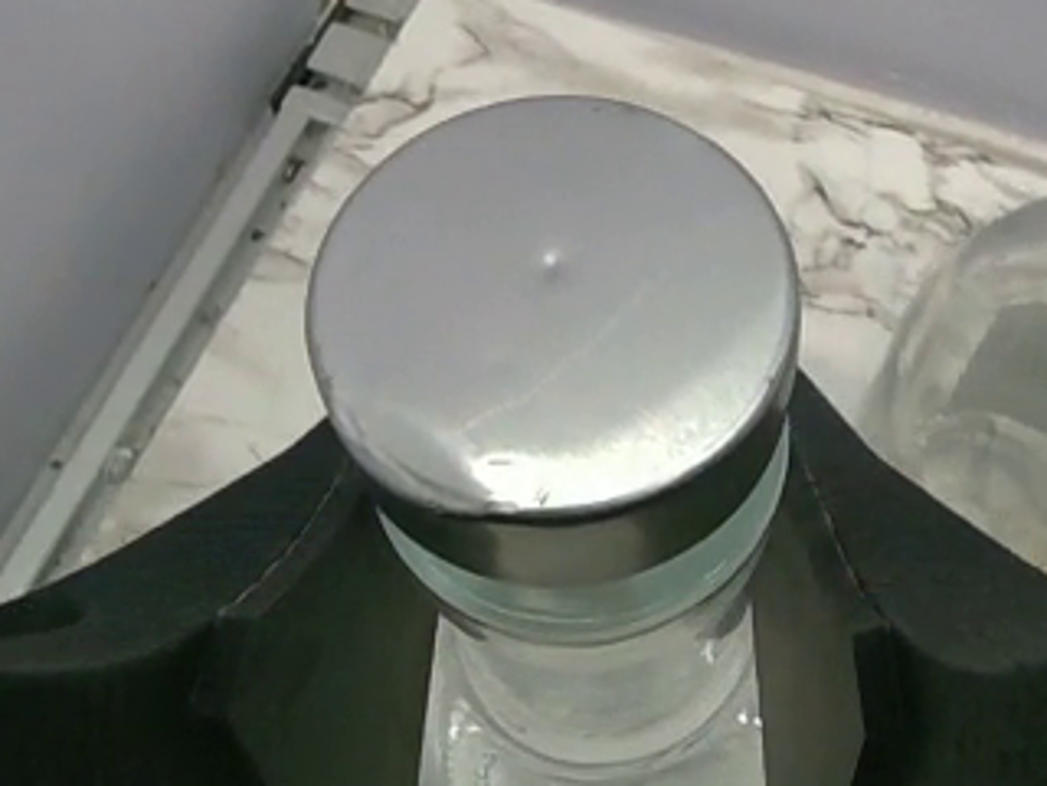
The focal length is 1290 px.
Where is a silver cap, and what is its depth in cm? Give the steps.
Pixel: (554, 296)
Edge pixels: (309, 342), (796, 342)
Size in the image = 796 - 309 = 487 px
True size ≈ 3.2 cm
Distance = focal length × true size / size in the image = 1290 × 3.2 / 487 = 8.5 cm
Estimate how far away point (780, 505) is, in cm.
10.0
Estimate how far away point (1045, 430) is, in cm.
21.2
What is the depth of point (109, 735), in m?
0.053
